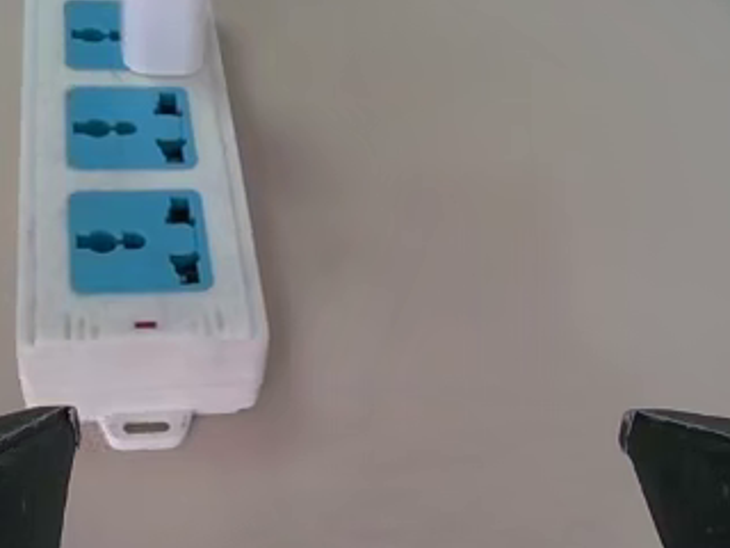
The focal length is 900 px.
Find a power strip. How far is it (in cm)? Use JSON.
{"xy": [140, 297], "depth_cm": 20.6}
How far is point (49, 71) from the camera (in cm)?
25.0
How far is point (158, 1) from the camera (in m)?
0.240
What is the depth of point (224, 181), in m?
0.234
